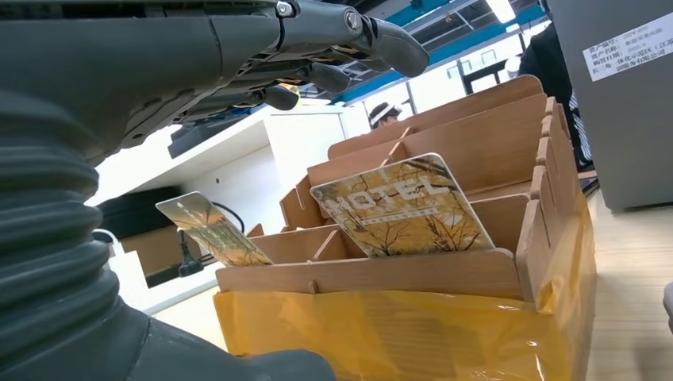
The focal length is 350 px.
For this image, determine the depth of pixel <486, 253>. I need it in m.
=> 0.115
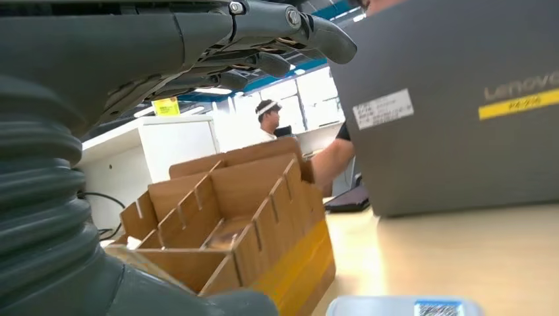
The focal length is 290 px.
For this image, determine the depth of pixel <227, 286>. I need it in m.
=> 0.152
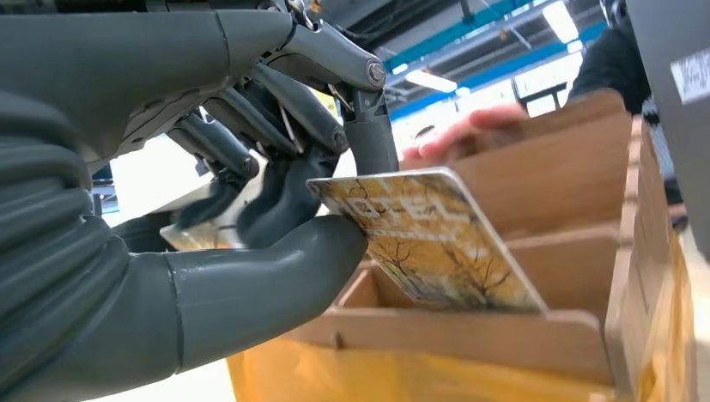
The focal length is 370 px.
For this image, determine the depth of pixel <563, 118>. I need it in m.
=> 0.204
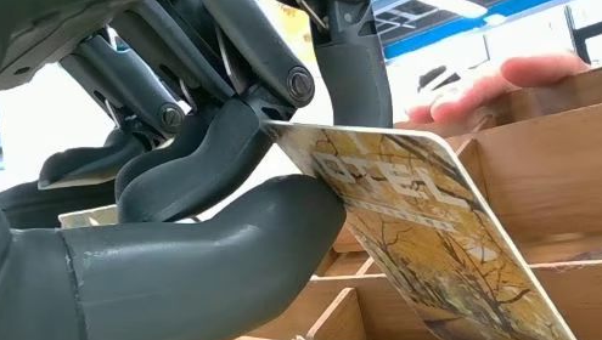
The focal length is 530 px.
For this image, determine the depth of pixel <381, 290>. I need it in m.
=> 0.163
